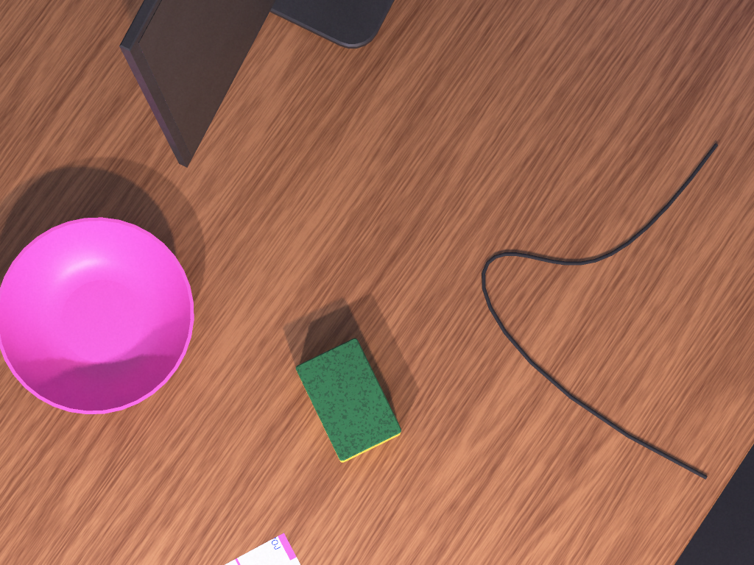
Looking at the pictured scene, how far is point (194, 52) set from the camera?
4.217 feet

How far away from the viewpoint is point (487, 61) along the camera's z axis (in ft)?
5.161

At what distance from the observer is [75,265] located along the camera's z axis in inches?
60.35

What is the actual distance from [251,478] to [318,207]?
252mm

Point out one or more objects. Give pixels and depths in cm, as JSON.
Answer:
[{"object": "bowl", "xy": [95, 315], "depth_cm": 153.2}]

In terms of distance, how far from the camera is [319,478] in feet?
4.973

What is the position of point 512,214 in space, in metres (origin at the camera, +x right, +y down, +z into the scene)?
(0.123, -0.062, 1.552)

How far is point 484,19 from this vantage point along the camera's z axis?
157.9cm

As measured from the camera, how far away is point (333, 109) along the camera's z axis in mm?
1566

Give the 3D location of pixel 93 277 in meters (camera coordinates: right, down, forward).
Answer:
(-0.255, -0.004, 1.537)

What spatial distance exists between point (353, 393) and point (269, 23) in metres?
0.357

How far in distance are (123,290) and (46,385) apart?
11.1 centimetres

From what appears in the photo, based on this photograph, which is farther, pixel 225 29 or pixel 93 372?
pixel 93 372

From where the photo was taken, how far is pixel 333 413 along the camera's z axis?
1.487 metres

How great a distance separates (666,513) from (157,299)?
0.491 m

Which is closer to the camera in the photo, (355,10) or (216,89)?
(216,89)

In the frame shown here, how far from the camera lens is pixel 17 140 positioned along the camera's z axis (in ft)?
5.118
